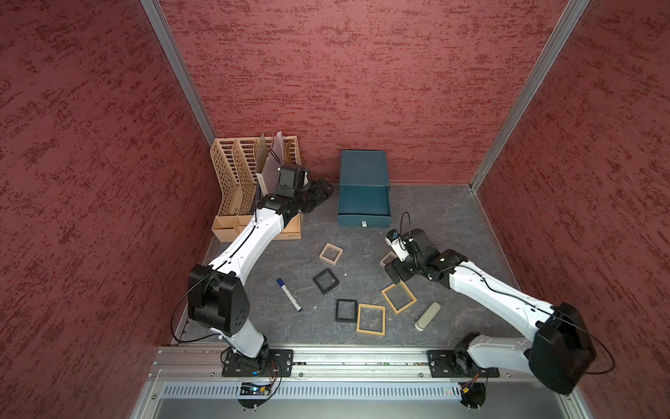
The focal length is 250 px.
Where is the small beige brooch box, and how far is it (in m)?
(332, 254), 0.990 m
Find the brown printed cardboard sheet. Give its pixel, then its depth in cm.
(261, 149), 96.5 cm
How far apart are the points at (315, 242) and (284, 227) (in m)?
0.431
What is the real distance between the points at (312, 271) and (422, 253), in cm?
46.2
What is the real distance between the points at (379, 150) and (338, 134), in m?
0.192
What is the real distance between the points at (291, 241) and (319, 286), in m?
0.233
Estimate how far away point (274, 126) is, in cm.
103.0
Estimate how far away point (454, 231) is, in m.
1.076
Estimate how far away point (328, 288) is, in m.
0.893
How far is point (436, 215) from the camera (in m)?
1.124
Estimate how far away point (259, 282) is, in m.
0.922
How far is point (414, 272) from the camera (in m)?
0.708
